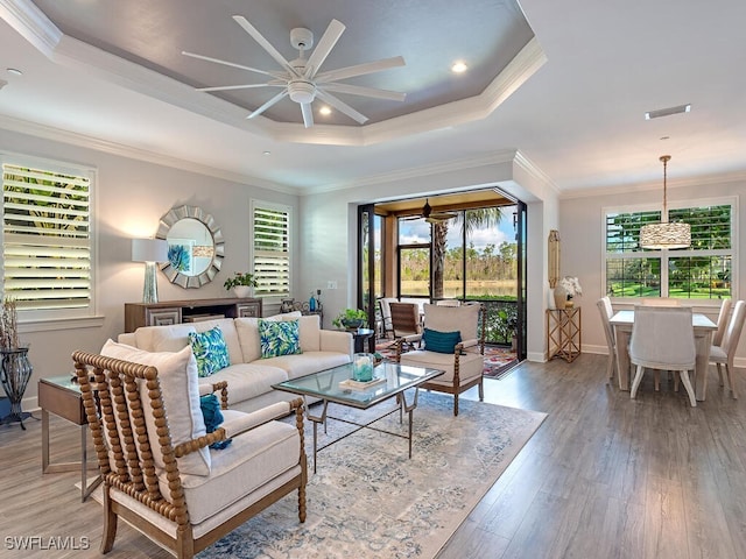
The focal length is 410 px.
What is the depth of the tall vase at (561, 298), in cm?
662.1
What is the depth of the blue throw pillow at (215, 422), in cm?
194.0
